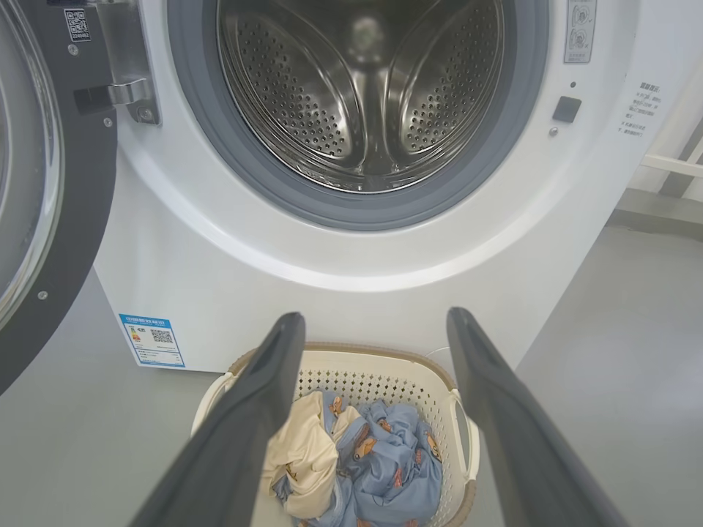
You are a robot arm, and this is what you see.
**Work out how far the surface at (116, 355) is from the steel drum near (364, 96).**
around 57.2cm

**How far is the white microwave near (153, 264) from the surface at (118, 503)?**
not in this picture

